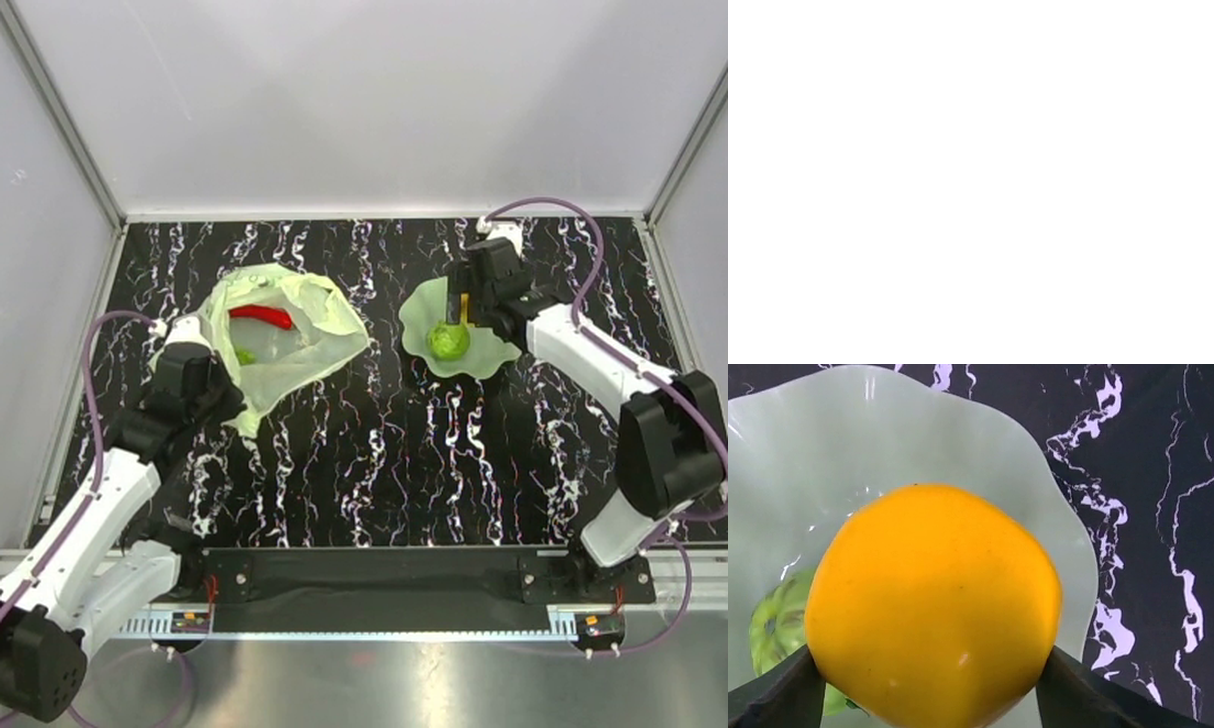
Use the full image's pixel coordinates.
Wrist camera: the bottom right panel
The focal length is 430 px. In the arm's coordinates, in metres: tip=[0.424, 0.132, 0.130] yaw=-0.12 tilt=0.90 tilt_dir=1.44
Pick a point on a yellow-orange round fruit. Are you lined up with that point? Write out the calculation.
Yellow-orange round fruit: at (933, 604)
Where the gripper would land, going straight down: (931, 653)
Error right in the image ≈ 0.000 m
Error up in the image ≈ 0.016 m
Image right, in the arm's axes = (cos(yaw), sin(yaw)) = (cos(-0.12), sin(-0.12)) = (0.993, -0.120)
Image up, in the arm's axes = (-sin(yaw), cos(yaw)) = (0.120, 0.993)
Move = error right × image right + error up × image up = 0.000 × (0.993, -0.120) + 0.016 × (0.120, 0.993) = (0.002, 0.016) m
Goal = tip + move = (0.424, 0.132) + (0.002, 0.016) = (0.426, 0.148) m
Length of the move = √(0.002² + 0.016²) = 0.016 m
Lined up (within 0.02 m)? 0.016 < 0.02, so yes
